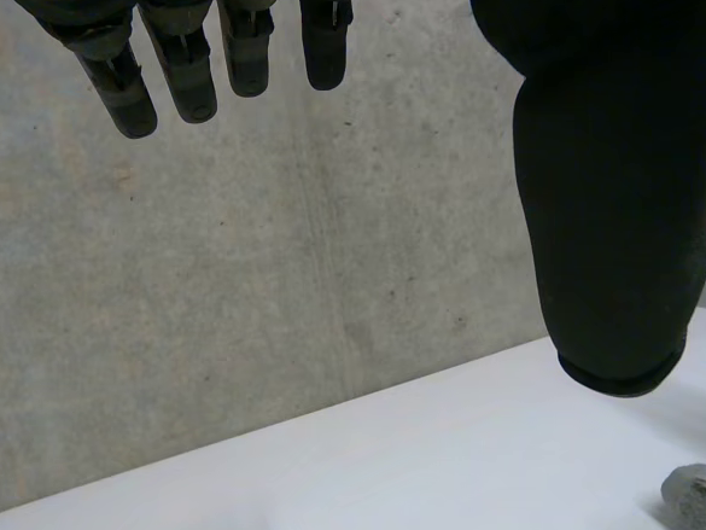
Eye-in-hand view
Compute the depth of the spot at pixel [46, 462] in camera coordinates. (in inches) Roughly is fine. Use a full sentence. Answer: In camera coordinates, the spot at pixel [46, 462] has a depth of 25 in.
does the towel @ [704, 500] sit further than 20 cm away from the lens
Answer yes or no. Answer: Yes
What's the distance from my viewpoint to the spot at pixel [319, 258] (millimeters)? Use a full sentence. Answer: Looking through the camera, the spot at pixel [319, 258] is about 726 mm away.
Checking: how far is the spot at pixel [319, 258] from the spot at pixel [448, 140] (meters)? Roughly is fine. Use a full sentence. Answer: In the real scene, the spot at pixel [319, 258] and the spot at pixel [448, 140] are separated by 0.28 m, point to point.
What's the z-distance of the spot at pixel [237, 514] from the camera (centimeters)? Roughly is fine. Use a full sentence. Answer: The spot at pixel [237, 514] is at a depth of 54 cm.
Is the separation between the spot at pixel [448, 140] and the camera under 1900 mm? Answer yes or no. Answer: Yes
